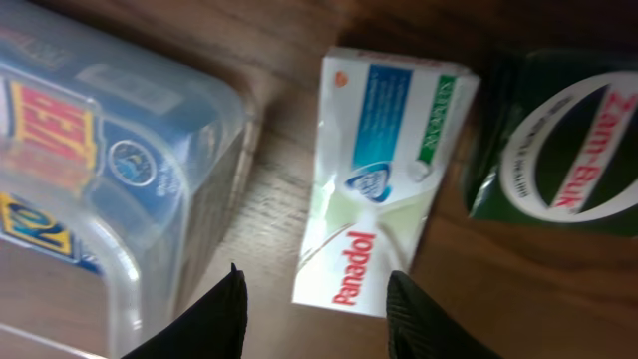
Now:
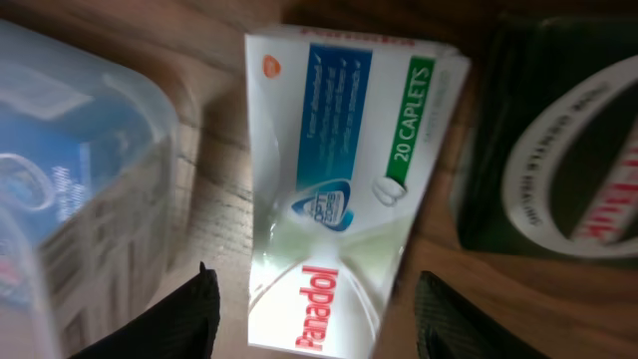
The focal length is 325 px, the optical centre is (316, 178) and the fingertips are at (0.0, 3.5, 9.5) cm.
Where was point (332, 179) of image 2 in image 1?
[377, 161]
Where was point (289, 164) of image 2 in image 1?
[347, 150]
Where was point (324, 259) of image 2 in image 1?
[365, 225]
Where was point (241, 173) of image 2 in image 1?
[291, 162]
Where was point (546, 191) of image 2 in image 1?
[532, 171]
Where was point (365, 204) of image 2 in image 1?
[400, 181]
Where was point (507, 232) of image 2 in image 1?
[503, 203]
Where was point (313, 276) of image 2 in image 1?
[355, 240]
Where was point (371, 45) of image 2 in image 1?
[413, 65]
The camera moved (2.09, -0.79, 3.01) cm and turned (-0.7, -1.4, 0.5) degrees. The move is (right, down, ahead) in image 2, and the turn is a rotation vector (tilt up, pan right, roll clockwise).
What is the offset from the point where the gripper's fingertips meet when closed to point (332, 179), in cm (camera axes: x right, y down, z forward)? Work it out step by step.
Match in image 1: (377, 161)
Lens distortion: small
Corrected for the turn = (377, 161) rotated by (0.7, 1.4, -0.5) degrees = (385, 156)
Disparity in x = 385 − 332 = 53 px
Pixels from centre = 385 − 316 = 69 px
Depth = (focal length × move right − pixels from centre × move ahead) ÷ disparity = (325 × 2.09 − 69 × 3.01) ÷ 53 = (679.25 − 207.69) ÷ 53 = 471.56 ÷ 53 = 8.9 cm
Right of the camera = (x − centre x) × depth ÷ focal length = (332 − 316) × 8.9 ÷ 325 = 0.4 cm
Down from the camera = (y − centre y) × depth ÷ focal length = (179 − 178) × 8.9 ÷ 325 = 0.0 cm
Offset = (right, down, depth) − fingertips = (0.4, 0.0, 8.9) − (0.0, 3.5, 9.5) = (0.4, -3.5, -0.6) cm
Between the fingers? no
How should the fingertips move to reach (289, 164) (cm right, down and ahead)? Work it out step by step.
Match in image 1: (347, 150)
Lens distortion: small
Corrected for the turn = (347, 150) rotated by (0.7, 1.4, -0.5) degrees = (355, 146)
Disparity in x = 355 − 289 = 66 px
Pixels from centre = 355 − 316 = 39 px
Depth = (focal length × move right − pixels from centre × move ahead) ÷ disparity = (325 × 2.09 − 39 × 3.01) ÷ 66 = (679.25 − 117.39) ÷ 66 = 561.86 ÷ 66 = 8.5 cm
Right of the camera = (x − centre x) × depth ÷ focal length = (289 − 316) × 8.5 ÷ 325 = -0.7 cm
Down from the camera = (y − centre y) × depth ÷ focal length = (164 − 178) × 8.5 ÷ 325 = -0.4 cm
Offset = (right, down, depth) − fingertips = (-0.7, -0.4, 8.5) − (0.0, 3.5, 9.5) = (-0.7, -3.9, -1.0) cm
Between the fingers? no
